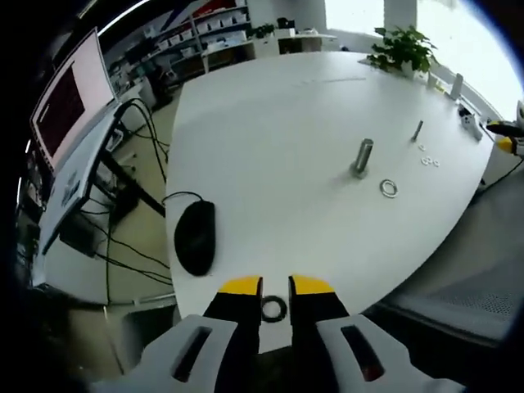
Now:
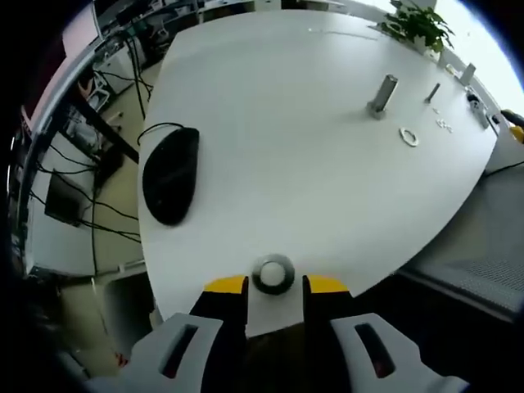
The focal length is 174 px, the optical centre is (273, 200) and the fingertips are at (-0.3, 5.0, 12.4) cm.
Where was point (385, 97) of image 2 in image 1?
[364, 160]
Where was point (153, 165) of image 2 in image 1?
[182, 230]
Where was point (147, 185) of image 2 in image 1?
[179, 246]
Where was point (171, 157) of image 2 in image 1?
[195, 225]
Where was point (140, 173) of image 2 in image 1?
[169, 233]
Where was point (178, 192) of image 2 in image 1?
[203, 252]
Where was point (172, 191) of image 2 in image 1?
[199, 252]
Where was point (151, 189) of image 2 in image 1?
[182, 249]
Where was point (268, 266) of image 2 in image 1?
[269, 304]
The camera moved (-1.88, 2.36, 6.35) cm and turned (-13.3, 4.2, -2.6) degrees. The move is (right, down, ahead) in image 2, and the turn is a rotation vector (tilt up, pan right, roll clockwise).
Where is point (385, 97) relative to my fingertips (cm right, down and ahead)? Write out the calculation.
In image 1: (364, 160)
Lens distortion: too large to triangulate
Depth ≈ 15.5 cm
Right of the camera ≈ 14.0 cm
Down from the camera ≈ -12.8 cm
From the fingertips = (right, down, depth) - fingertips = (14.0, -12.8, 15.5) - (-0.3, 5.0, 12.4) = (14.3, -17.8, 3.1) cm
If I closed now, would that point be between the fingertips? no
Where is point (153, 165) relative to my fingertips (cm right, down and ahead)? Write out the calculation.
In image 1: (182, 230)
Lens distortion: too large to triangulate
Depth ≈ 14.1 cm
Right of the camera ≈ -12.0 cm
Down from the camera ≈ -3.4 cm
From the fingertips = (right, down, depth) - fingertips = (-12.0, -3.4, 14.1) - (-0.3, 5.0, 12.4) = (-11.7, -8.4, 1.7) cm
If I closed now, would that point be between the fingertips? no
